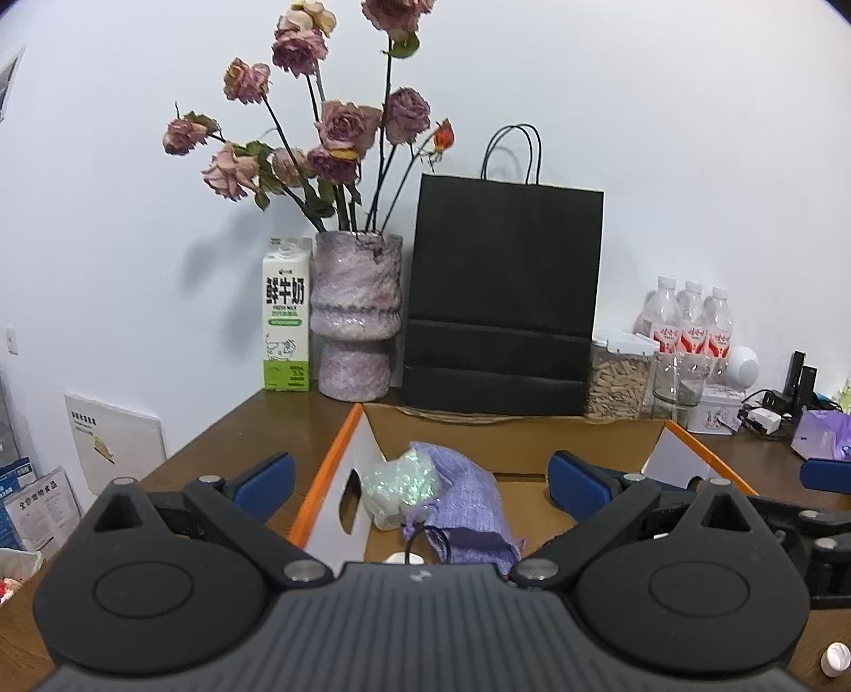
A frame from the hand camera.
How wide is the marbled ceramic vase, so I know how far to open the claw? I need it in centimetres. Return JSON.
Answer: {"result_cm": 12.9}
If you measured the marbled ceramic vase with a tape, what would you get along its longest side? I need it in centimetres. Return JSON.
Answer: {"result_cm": 23.8}
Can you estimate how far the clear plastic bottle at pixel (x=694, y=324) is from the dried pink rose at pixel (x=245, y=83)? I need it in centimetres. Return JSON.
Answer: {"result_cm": 77.1}
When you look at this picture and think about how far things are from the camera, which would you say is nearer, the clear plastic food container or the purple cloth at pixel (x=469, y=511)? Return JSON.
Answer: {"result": "purple cloth"}
